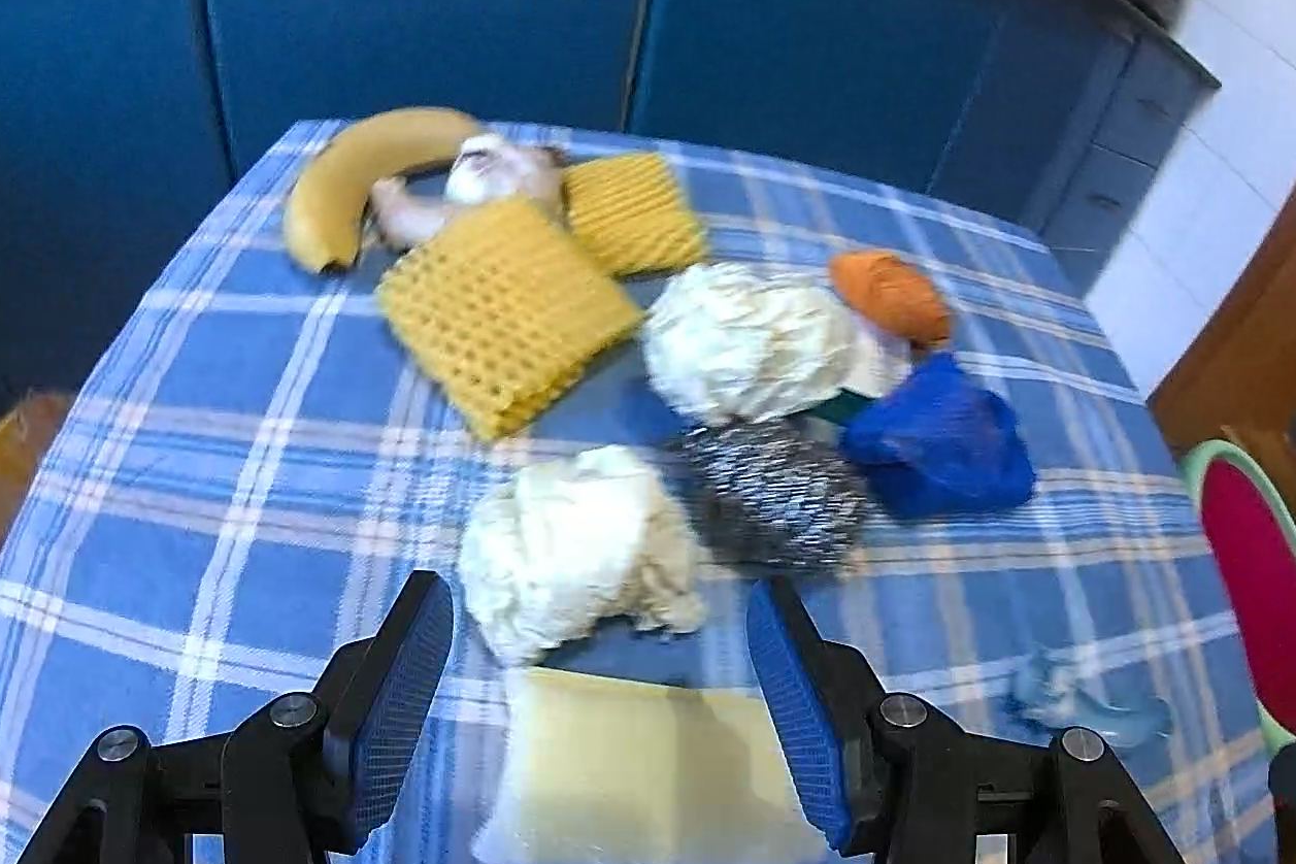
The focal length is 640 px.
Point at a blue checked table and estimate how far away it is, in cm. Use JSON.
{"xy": [208, 541], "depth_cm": 17.3}
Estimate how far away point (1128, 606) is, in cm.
19.6
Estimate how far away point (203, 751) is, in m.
0.067
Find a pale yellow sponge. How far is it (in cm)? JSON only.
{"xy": [652, 778], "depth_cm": 13.1}
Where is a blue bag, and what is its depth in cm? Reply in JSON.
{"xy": [940, 438], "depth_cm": 19.6}
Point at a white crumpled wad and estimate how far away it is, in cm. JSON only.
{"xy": [579, 552], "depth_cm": 14.6}
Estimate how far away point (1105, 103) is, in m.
0.712
